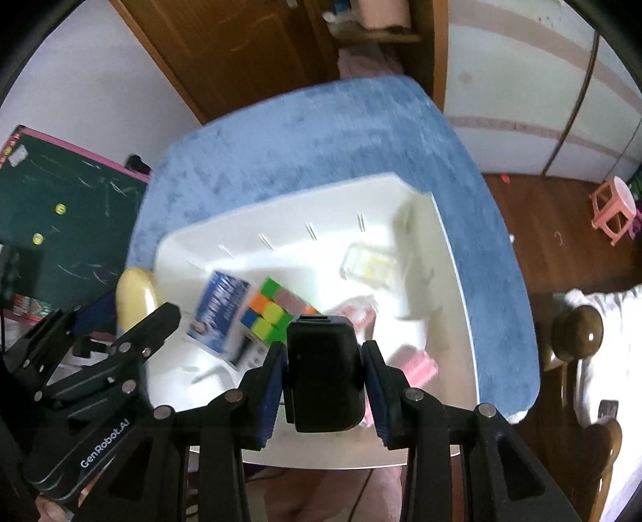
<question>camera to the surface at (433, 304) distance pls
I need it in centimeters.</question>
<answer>22.5 centimeters.</answer>
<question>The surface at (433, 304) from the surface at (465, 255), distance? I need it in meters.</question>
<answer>0.075 meters.</answer>
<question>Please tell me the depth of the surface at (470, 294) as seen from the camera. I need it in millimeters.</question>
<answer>231 millimeters.</answer>
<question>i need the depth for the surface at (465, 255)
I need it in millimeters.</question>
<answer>245 millimeters.</answer>
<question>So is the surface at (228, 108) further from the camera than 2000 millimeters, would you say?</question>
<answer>No.</answer>
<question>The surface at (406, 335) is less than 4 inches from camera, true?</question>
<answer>No.</answer>
